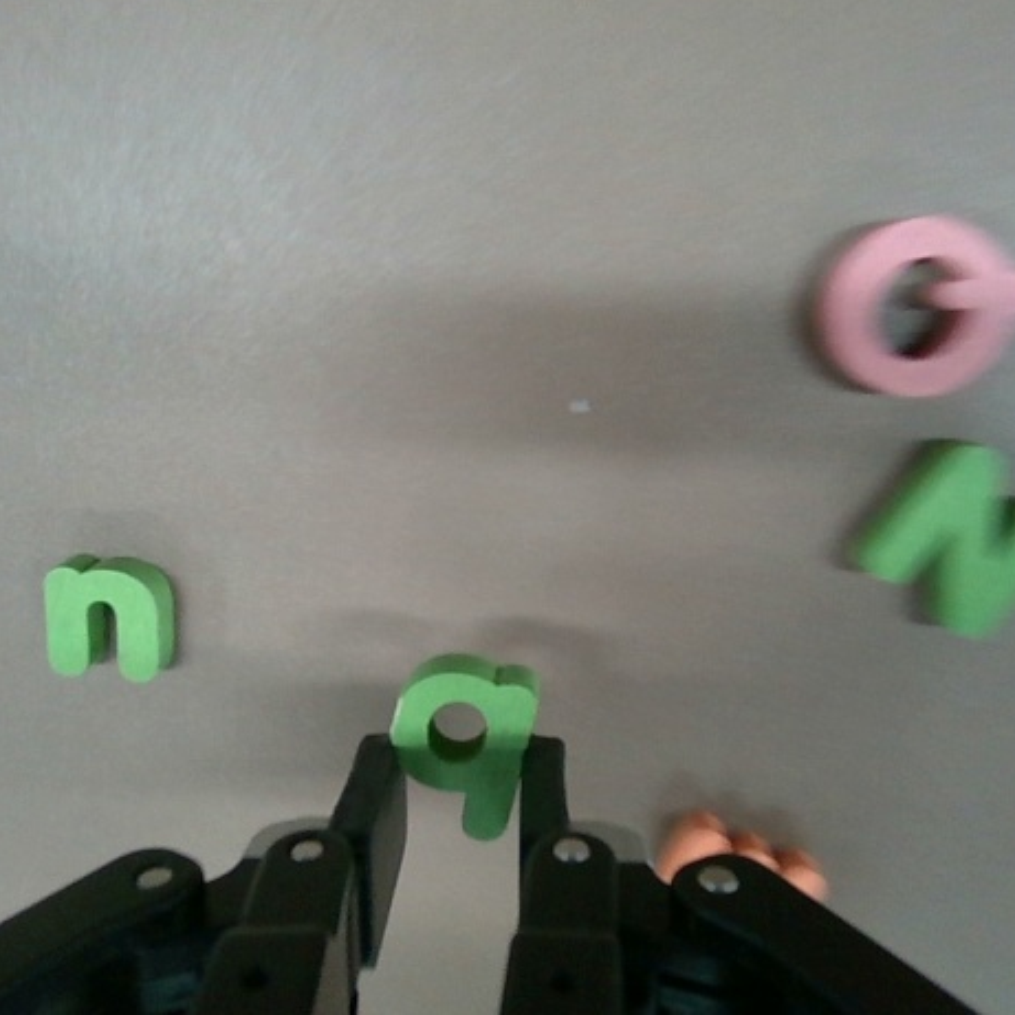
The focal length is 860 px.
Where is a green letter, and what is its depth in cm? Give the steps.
Pixel: (93, 591)
Opposite edges: (47, 618), (172, 618)
Size in pixels = 172 - 47 = 125 px
Physical size ≈ 2.5 cm
Distance = focal length * physical size / size in pixels = 860 * 2.5 / 125 = 17.2 cm
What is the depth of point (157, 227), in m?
0.161
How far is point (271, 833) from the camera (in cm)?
14.5
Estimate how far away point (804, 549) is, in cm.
17.6
